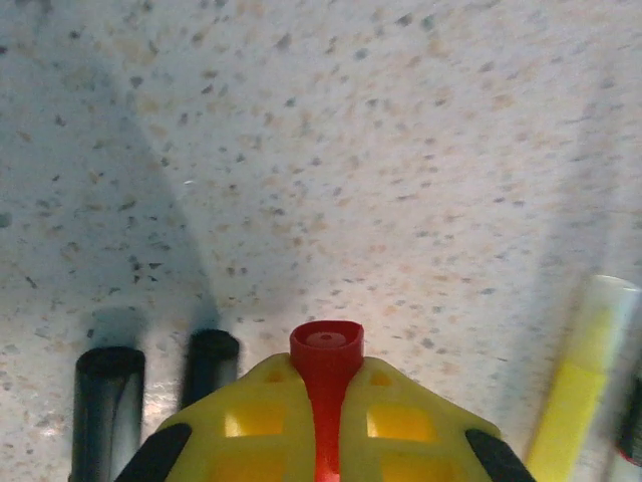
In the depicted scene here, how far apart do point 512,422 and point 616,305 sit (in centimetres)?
6.3

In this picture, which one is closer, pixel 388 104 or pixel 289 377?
pixel 289 377

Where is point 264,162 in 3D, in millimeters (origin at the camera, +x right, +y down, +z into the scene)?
(-14, -19, 96)

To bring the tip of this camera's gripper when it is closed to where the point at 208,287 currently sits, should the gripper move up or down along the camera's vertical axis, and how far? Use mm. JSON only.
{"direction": "up", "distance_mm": 22}

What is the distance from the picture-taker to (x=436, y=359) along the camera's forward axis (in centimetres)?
13.6

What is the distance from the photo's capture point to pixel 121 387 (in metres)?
0.09

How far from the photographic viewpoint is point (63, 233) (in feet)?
0.28

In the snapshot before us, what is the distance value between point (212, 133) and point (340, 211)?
39 millimetres

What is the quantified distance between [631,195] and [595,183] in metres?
0.02

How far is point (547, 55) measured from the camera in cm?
11.4

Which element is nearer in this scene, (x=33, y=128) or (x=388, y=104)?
(x=33, y=128)

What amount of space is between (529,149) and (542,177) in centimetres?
1.2

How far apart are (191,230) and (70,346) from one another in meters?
0.04

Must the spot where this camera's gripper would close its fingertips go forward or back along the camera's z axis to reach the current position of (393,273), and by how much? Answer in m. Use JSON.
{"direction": "forward", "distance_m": 0.026}

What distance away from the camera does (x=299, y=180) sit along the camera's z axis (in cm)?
10.0

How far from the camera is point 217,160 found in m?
0.09

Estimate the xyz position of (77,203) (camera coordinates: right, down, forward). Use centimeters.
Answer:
(-5.3, -0.8, 8.5)

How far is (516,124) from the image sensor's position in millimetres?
118

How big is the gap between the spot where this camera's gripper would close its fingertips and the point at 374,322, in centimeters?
3.4

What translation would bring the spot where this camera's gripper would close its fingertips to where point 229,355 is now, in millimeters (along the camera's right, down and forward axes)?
(-24, -5, 4)

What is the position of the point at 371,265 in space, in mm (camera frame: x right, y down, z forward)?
(15, 7, 115)

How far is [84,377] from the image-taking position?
0.284ft

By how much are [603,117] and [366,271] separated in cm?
9.6

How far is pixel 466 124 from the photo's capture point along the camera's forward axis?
0.368 ft
